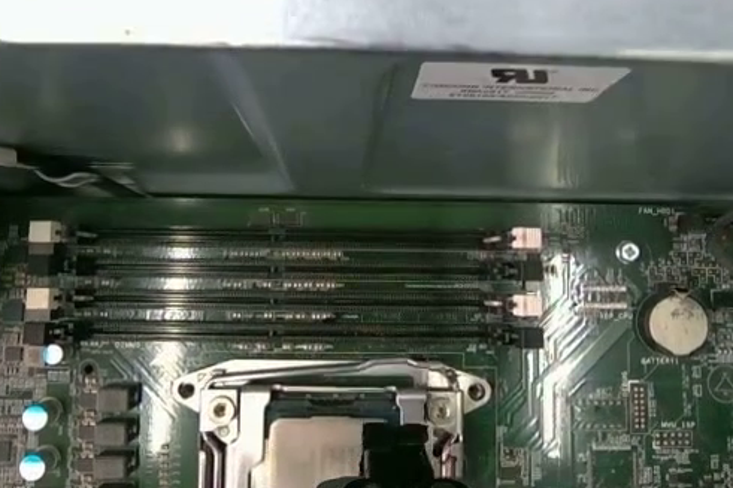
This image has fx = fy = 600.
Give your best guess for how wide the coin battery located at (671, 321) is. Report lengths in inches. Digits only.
0.9
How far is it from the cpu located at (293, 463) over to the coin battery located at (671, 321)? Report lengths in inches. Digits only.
5.1
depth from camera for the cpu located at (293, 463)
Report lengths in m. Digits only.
0.182
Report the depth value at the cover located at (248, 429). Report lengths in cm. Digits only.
18.4
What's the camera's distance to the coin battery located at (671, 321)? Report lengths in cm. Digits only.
19.2
